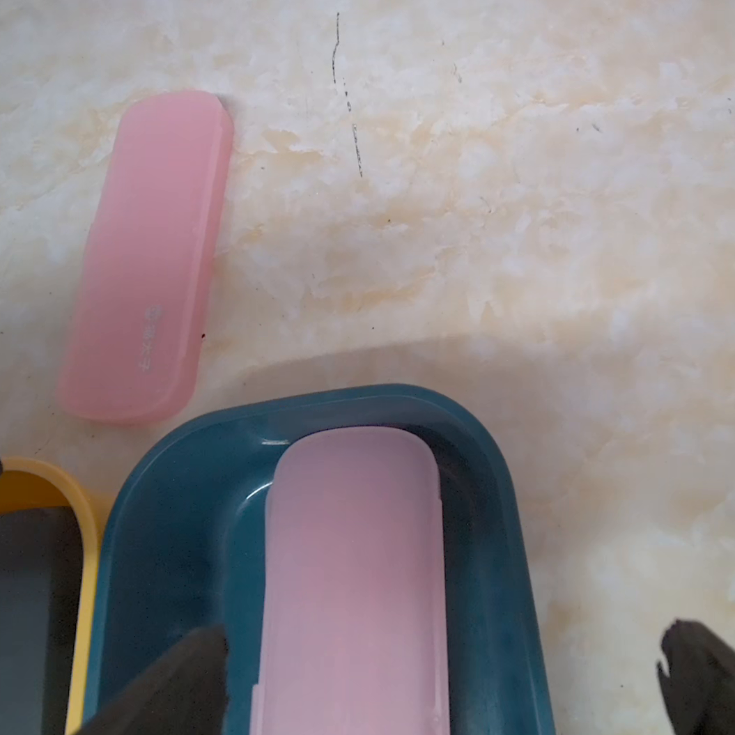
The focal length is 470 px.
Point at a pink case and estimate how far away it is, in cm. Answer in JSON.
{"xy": [349, 711], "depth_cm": 19.0}
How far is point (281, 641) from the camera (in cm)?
20.0
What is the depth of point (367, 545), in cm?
20.8
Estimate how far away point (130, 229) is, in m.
0.301
